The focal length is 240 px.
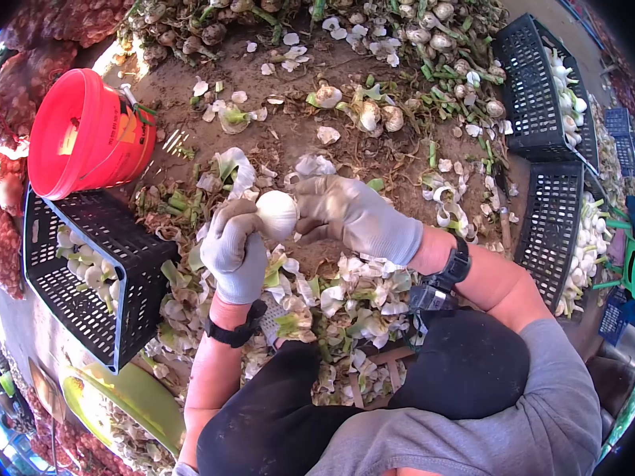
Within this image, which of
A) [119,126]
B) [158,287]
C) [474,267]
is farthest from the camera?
[158,287]

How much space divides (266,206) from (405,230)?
0.160m

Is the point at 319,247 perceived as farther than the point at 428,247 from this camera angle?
Yes

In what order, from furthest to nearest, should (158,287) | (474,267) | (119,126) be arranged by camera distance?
(158,287) > (119,126) > (474,267)

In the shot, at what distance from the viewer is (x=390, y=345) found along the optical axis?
56.2 centimetres

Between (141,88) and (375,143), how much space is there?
0.591 metres

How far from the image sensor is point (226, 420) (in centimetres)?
15.9

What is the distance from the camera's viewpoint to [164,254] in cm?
41.0

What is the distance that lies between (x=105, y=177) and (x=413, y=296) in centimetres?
57.9

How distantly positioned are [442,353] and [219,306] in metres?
0.254

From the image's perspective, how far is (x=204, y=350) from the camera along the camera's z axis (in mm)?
270

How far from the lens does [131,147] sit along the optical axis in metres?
0.357

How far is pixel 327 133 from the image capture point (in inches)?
18.72

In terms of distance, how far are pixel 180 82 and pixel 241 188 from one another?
12.70 inches

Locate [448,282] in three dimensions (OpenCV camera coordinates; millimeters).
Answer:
(166, 55, 272)

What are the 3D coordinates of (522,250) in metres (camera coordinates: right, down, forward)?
(0.588, 0.029, 0.513)

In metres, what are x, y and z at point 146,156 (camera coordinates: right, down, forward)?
(-0.388, -0.192, 0.437)

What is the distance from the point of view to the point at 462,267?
0.254 metres

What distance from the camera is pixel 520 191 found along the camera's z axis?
50.8 cm

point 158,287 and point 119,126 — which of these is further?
point 158,287

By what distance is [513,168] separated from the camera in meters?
0.501

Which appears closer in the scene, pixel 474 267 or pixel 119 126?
pixel 474 267

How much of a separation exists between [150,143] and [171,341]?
48.8cm
